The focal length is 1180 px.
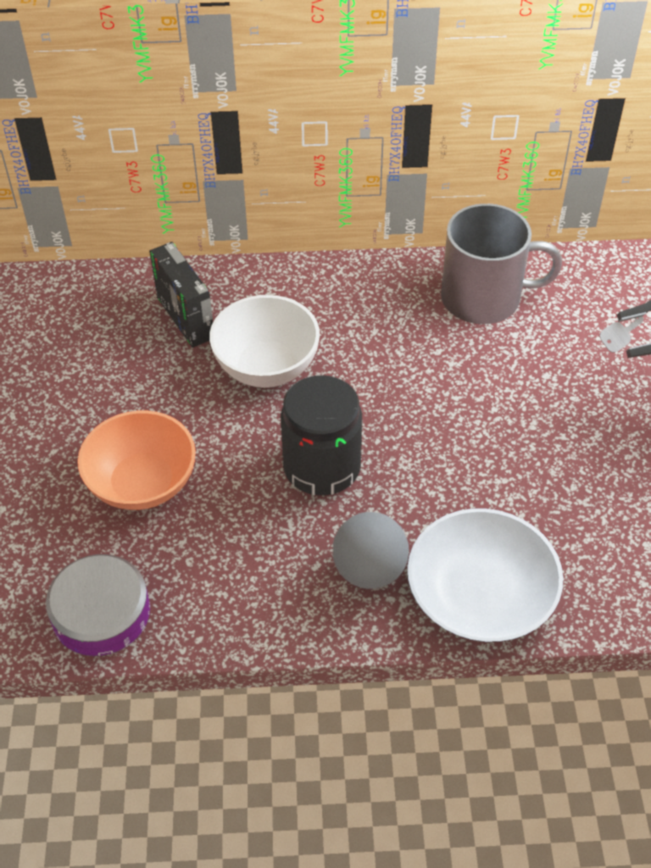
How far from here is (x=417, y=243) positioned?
161.0 cm

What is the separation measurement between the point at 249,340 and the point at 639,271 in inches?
17.15

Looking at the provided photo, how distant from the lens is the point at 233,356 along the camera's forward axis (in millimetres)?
1200

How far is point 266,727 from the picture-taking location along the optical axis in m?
1.901

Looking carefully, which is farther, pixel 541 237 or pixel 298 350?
pixel 541 237

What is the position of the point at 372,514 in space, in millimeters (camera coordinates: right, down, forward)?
(41, 70, 1015)

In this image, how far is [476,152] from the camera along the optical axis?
1492 millimetres

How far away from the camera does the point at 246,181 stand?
1512 mm

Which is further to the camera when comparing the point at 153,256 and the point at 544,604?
the point at 153,256

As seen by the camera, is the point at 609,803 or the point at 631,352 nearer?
the point at 631,352

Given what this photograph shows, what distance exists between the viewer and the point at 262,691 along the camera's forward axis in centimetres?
194.0

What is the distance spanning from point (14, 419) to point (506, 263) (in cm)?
51.2

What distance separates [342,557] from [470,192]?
70.7 cm

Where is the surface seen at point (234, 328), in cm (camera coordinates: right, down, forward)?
(-9.3, -10.8, 120.5)

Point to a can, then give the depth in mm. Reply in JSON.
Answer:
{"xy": [98, 604], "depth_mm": 992}

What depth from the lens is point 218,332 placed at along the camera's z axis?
46.67 inches

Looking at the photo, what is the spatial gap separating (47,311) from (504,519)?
1.770 ft

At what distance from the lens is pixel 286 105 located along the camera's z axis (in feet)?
4.670

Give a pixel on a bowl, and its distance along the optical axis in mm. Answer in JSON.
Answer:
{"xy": [264, 340], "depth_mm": 1219}
